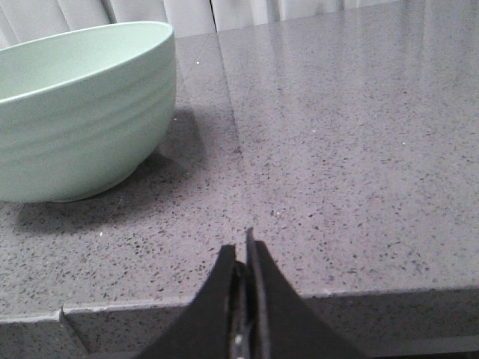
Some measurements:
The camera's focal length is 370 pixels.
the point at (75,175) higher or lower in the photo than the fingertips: higher
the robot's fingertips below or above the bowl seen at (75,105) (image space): below
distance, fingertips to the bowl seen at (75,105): 5.6 inches
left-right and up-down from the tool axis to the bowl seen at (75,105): left by 3.6 inches, up by 1.3 inches
